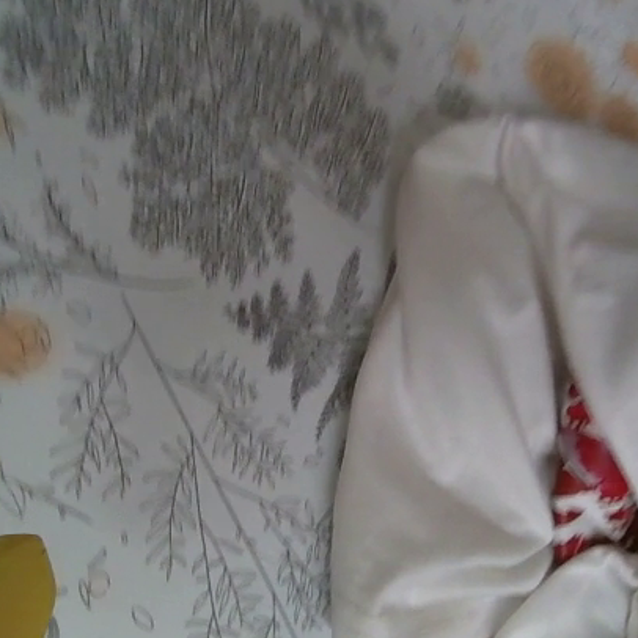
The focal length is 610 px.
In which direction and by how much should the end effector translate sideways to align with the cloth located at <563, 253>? Maybe 7.7 centimetres to the right.
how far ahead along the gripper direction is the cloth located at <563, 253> 14.2 centimetres along the approach axis.
